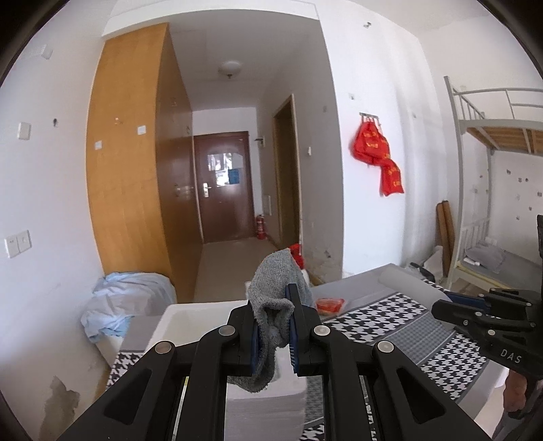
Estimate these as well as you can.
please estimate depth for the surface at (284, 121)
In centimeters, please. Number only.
252.6
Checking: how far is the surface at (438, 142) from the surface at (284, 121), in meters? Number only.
1.992
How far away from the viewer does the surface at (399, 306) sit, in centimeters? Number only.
46.4
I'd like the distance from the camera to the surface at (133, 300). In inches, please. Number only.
37.9
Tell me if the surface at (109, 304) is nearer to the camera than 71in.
yes
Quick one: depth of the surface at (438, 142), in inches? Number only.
62.9
